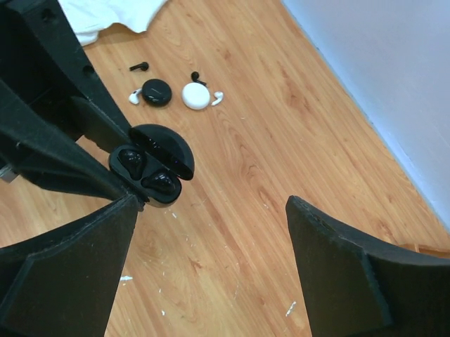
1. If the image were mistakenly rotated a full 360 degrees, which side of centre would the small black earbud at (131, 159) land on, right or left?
Left
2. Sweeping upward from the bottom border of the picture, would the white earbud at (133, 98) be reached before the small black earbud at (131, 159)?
No
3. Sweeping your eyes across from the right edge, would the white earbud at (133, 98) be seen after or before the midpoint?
After
